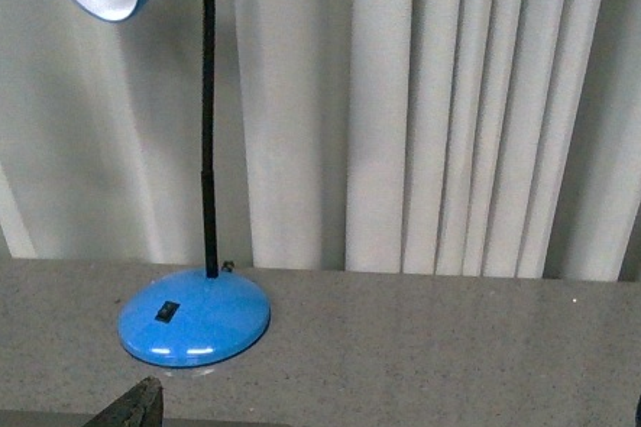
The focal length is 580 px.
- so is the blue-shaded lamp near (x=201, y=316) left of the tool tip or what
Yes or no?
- Yes.
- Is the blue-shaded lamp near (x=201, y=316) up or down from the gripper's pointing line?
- Down.
